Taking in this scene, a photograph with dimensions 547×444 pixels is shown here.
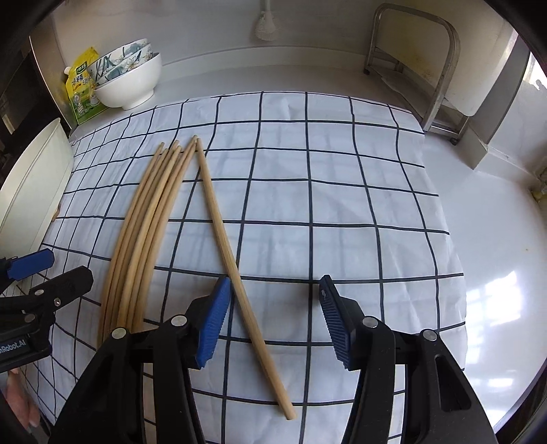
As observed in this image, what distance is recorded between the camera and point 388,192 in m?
0.153

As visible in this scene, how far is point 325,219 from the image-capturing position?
0.144m

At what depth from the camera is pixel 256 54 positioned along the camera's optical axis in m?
0.280

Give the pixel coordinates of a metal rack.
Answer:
[421, 65]

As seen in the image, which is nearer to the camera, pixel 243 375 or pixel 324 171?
pixel 243 375

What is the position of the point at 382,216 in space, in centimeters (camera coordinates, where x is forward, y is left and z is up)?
(14.3, -8.0, 1.3)

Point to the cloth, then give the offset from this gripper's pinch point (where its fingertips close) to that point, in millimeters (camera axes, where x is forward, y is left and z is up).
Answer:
(342,205), offset (19, -48, 57)

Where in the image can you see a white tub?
(31, 191)

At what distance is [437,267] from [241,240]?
0.146 meters

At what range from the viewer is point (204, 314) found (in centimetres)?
8.0

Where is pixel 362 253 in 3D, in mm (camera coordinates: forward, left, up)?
(131, -58, -13)

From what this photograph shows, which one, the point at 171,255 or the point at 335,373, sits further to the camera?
the point at 171,255

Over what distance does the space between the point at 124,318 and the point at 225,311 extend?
2.95 inches

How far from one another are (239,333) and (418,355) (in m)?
0.094

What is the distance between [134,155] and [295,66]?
31.2cm

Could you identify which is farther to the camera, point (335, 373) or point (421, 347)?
point (335, 373)

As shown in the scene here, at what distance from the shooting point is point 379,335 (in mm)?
65

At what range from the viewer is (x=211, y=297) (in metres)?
0.095

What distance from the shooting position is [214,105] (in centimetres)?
19.1

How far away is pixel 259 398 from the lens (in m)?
0.093
